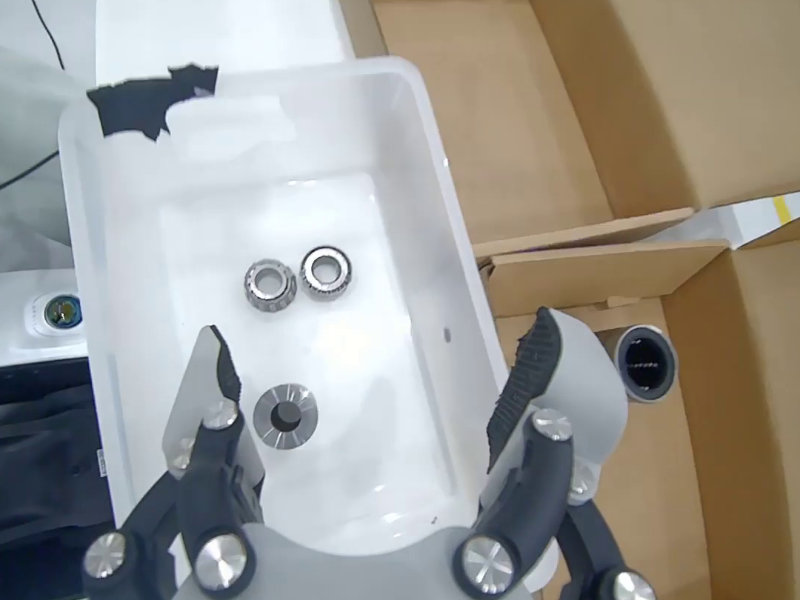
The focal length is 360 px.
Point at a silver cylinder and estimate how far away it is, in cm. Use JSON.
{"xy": [644, 355], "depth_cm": 22.8}
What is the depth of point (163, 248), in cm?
25.9
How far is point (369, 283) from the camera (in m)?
0.276
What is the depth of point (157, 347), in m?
0.249
